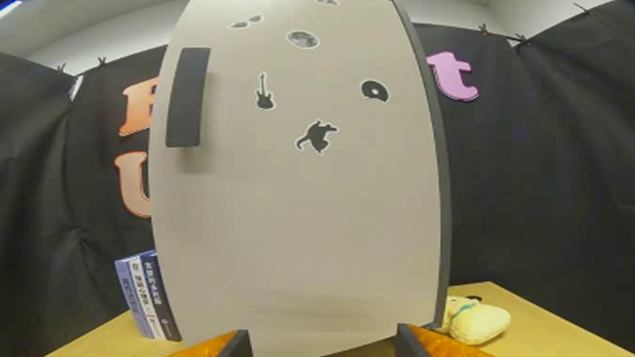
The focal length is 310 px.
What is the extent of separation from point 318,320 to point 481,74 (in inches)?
47.57

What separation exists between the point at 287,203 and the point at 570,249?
117.7 centimetres

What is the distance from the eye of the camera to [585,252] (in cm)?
81.3

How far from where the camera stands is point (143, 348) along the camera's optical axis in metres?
0.54

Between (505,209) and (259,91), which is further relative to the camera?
(505,209)

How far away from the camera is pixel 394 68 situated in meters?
0.46

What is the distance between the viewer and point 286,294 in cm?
33.6

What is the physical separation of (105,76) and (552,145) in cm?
193.1

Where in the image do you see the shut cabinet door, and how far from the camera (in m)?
(297,189), 0.358 m

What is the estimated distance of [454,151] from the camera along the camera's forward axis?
104.5 cm

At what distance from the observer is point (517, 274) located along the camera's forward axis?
977 mm

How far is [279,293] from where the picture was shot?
0.33 m

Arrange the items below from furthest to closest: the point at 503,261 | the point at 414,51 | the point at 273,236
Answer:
the point at 503,261
the point at 414,51
the point at 273,236

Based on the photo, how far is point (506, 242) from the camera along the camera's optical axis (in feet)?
3.27

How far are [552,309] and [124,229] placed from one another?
70.30 inches

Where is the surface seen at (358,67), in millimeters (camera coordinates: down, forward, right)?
(-192, 430, 59)

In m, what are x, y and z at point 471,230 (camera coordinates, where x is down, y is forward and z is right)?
(0.201, 1.021, 0.567)

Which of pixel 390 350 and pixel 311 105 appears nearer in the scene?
pixel 311 105
